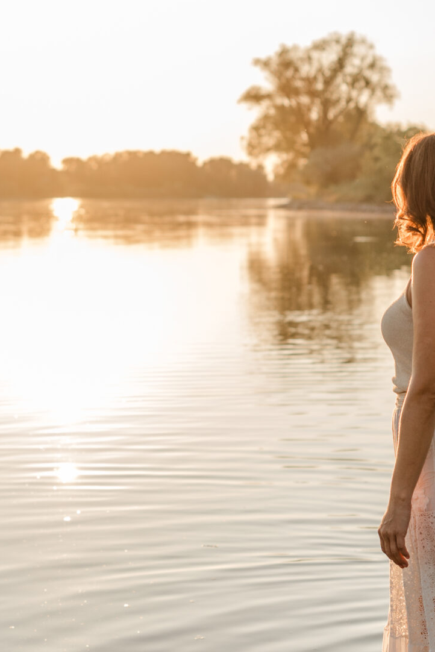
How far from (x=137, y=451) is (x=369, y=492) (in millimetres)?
2391

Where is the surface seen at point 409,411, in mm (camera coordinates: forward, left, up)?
(4084, -596, -264)

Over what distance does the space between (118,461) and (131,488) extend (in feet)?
3.33

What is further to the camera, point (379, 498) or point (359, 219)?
point (359, 219)

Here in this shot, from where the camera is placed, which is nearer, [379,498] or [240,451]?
[379,498]

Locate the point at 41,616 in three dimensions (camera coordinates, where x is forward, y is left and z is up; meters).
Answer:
(6.75, 0.89, -1.46)

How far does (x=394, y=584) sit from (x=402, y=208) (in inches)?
49.1

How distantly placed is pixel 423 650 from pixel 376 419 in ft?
27.7

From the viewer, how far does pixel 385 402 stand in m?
13.7

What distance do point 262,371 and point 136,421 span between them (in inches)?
148

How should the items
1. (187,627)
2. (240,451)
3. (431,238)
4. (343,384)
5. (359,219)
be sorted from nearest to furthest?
(431,238), (187,627), (240,451), (343,384), (359,219)

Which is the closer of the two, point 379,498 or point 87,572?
point 87,572

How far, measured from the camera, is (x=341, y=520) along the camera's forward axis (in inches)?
345

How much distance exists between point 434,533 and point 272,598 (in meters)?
2.97

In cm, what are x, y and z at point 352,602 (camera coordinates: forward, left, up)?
(698, -70, -144)

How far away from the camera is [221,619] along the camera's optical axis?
6700 mm

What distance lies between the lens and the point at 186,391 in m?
14.6

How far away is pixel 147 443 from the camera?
11.5 m

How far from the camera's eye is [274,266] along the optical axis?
36.5 m

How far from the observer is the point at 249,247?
47833 mm

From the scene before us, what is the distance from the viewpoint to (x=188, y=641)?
6.39 metres

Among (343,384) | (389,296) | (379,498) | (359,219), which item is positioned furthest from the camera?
(359,219)

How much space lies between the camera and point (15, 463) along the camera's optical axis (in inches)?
423
